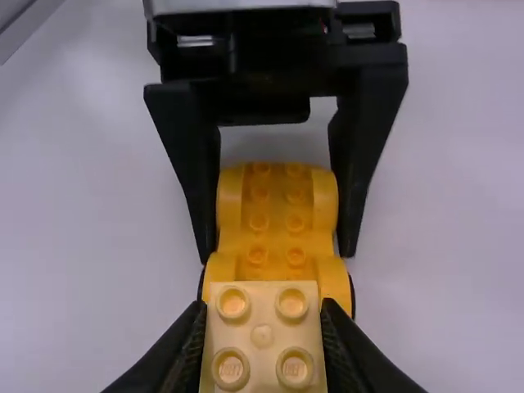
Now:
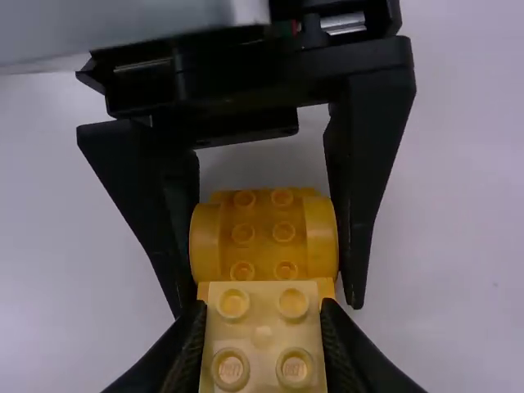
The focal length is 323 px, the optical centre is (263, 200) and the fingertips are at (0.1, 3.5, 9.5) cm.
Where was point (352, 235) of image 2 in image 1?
[352, 192]
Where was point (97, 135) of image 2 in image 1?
[161, 93]
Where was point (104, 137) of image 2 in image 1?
[167, 95]
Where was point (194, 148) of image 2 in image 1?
[220, 125]
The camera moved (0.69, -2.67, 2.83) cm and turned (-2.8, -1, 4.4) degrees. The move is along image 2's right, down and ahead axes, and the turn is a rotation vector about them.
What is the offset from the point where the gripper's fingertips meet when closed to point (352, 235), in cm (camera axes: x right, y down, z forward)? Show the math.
In image 1: (352, 192)
Lens distortion: small
Corrected for the turn = (352, 192) rotated by (2.8, 1, -4.4) degrees = (357, 169)
Parallax in y = 169 - 235 = -66 px
Pixels from centre = 169 - 200 = -31 px
Depth = (focal length * move down - pixels from centre * move ahead) / parallax = (323 * (-2.67) - (-31) * 2.83) / (-66) = (-862.41 - (-87.73)) / (-66) = -774.68 / (-66) = 11.7 cm
Right of the camera = (x - centre x) * depth / focal length = (352 - 263) * 11.7 / 323 = 3.2 cm
Down from the camera = (y - centre y) * depth / focal length = (235 - 200) * 11.7 / 323 = 1.3 cm
Offset = (right, down, depth) - fingertips = (3.2, 1.3, 11.7) - (0.1, 3.5, 9.5) = (3.1, -2.2, 2.2) cm
If I closed now, would that point be between the fingertips? no
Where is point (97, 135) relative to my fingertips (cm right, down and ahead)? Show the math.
In image 1: (161, 93)
Lens distortion: small
Corrected for the turn = (161, 93) rotated by (2.8, 1, -4.4) degrees = (157, 84)
Parallax in x = 157 - 97 = 60 px
Pixels from centre = 157 - 263 = -106 px
Depth = (focal length * move right - pixels from centre * move ahead) / parallax = (323 * 0.69 - (-106) * 2.83) / 60 = (222.87 - (-299.98)) / 60 = 522.85 / 60 = 8.7 cm
Right of the camera = (x - centre x) * depth / focal length = (97 - 263) * 8.7 / 323 = -4.5 cm
Down from the camera = (y - centre y) * depth / focal length = (135 - 200) * 8.7 / 323 = -1.8 cm
Offset = (right, down, depth) - fingertips = (-4.5, -1.8, 8.7) - (0.1, 3.5, 9.5) = (-4.6, -5.3, -0.8) cm
If I closed now, would that point be between the fingertips? no
